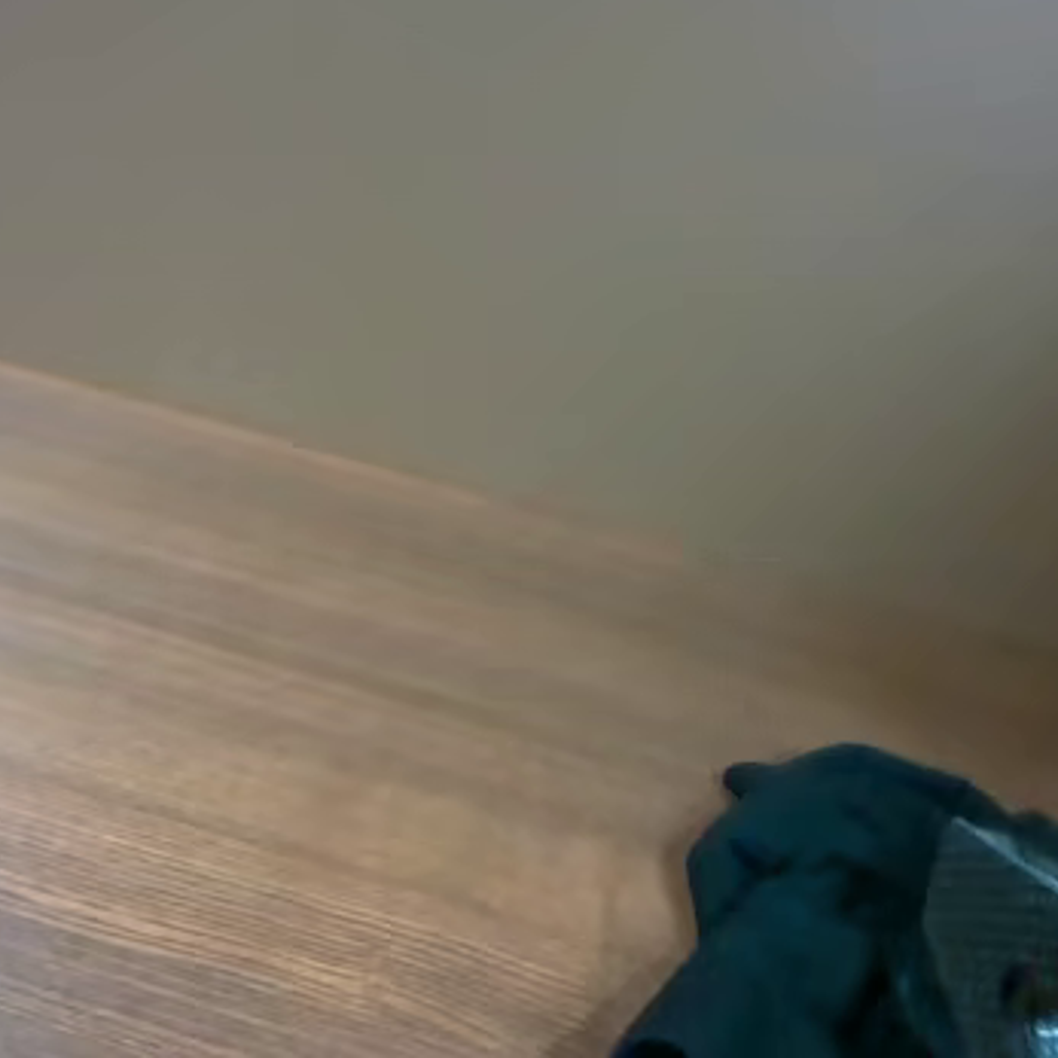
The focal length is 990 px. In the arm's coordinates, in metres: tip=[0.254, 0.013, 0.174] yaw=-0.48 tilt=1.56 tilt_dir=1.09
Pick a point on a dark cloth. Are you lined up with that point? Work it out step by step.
Dark cloth: at (803, 983)
Where the gripper would land if lowered straight down: below the image
Gap right in the image ~ 0.147 m
Gap up in the image ~ 0.146 m
Image right, in the arm's axes = (cos(yaw), sin(yaw)) = (cos(-0.48), sin(-0.48)) = (0.887, -0.462)
Image up, in the arm's axes = (-sin(yaw), cos(yaw)) = (0.462, 0.887)
Move = gap right * image right + gap up * image up = 0.147 * (0.887, -0.462) + 0.146 * (0.462, 0.887) = (0.198, 0.062) m
Goal = tip + move = (0.254, 0.013) + (0.198, 0.062) = (0.452, 0.075) m
Length of the move = sqrt(0.198**2 + 0.062**2) = 0.207 m
Lined up (within 0.02 m)? 0.207 >= 0.02, so no
